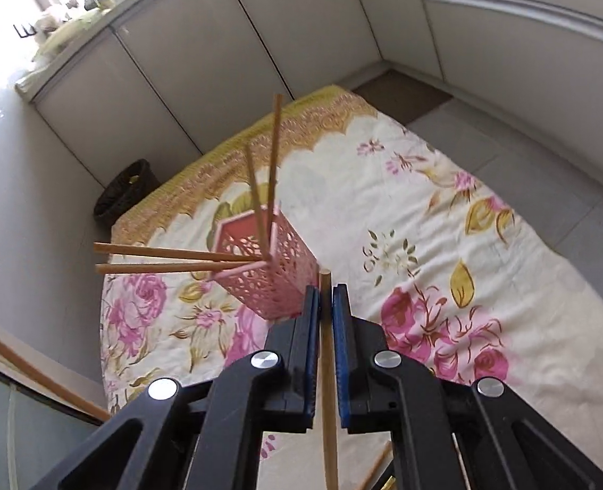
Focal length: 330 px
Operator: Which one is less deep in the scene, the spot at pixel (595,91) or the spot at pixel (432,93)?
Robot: the spot at pixel (595,91)
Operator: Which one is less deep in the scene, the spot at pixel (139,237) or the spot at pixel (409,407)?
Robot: the spot at pixel (409,407)
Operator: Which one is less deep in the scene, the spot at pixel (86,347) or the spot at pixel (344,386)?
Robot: the spot at pixel (344,386)
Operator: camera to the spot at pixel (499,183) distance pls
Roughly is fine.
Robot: roughly 68 cm
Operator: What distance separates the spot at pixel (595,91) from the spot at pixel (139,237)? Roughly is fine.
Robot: roughly 95 cm
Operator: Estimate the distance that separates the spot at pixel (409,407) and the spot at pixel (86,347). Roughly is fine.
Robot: roughly 84 cm
